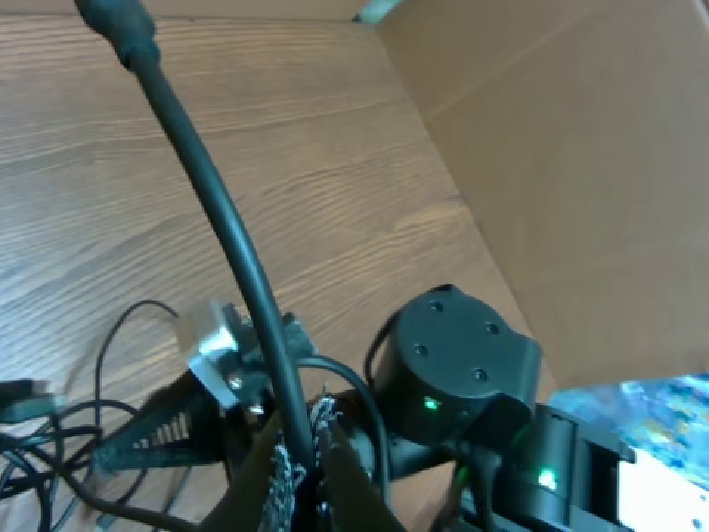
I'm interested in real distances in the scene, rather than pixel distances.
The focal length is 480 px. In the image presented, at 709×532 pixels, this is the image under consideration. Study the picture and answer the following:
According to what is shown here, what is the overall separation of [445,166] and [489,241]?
0.567 ft

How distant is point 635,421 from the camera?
3.173 feet

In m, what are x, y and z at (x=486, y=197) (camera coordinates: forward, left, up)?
(0.951, -0.251, 0.132)

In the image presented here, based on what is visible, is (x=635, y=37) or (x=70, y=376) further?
(x=635, y=37)

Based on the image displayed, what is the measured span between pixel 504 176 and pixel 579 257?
19.7cm

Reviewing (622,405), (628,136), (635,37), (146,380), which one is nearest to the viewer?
(146,380)

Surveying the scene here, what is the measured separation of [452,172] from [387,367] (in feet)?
2.612

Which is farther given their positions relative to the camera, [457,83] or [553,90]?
[457,83]

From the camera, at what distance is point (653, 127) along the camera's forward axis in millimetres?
765

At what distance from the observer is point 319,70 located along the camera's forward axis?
788mm

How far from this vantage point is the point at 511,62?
2.778 ft

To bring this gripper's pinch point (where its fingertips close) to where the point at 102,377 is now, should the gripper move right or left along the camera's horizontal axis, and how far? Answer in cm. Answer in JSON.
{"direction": "left", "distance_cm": 21.9}

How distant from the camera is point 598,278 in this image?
88.8 cm

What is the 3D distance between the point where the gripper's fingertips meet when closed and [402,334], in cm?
13.2

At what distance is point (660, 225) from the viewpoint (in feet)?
2.638

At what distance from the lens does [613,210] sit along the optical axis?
2.741ft

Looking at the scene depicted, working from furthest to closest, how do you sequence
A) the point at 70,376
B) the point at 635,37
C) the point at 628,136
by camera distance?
the point at 628,136
the point at 635,37
the point at 70,376

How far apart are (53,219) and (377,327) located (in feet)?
1.403

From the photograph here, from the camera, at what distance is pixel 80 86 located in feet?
1.596

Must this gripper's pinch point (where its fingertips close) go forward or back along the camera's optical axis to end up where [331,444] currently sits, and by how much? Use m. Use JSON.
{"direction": "back", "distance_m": 0.018}

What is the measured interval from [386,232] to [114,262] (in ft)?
1.407

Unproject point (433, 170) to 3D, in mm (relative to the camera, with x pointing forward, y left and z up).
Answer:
(932, -148, 181)

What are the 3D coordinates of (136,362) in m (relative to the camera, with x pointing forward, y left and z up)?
(0.439, 0.208, -0.092)

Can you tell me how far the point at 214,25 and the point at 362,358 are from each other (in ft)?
1.655

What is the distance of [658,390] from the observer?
93.5cm

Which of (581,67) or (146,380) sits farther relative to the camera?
(581,67)

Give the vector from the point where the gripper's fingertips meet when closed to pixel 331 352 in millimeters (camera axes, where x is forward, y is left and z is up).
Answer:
(518, 21, -76)
